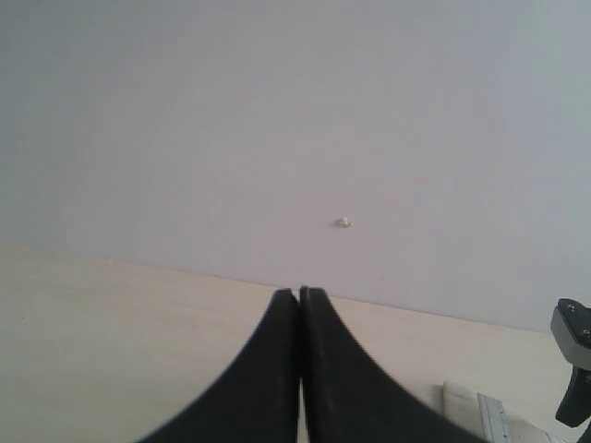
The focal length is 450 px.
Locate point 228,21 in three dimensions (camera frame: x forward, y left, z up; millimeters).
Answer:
(621, 89, 244)

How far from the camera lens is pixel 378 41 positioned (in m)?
0.637

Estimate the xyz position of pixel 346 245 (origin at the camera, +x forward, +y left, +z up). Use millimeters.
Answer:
(726, -85, -70)

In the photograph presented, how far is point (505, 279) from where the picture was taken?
2.474 ft

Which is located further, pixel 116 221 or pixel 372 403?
pixel 116 221

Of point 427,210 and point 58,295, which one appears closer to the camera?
point 58,295

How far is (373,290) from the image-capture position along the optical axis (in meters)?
0.751

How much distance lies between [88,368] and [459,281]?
0.561 metres

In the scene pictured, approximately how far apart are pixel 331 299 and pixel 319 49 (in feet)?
1.273

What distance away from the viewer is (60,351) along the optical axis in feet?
1.598

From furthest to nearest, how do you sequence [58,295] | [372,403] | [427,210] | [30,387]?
[427,210] > [58,295] > [30,387] > [372,403]

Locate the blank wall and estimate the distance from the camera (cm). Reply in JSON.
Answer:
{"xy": [278, 111], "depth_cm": 66.0}

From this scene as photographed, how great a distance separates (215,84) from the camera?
64.4cm

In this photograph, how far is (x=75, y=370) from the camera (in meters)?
0.462

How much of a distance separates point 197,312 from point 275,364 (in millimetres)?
566

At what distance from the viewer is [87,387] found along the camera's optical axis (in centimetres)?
44.4

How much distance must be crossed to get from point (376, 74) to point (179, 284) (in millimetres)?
423

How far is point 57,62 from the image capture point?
0.628m
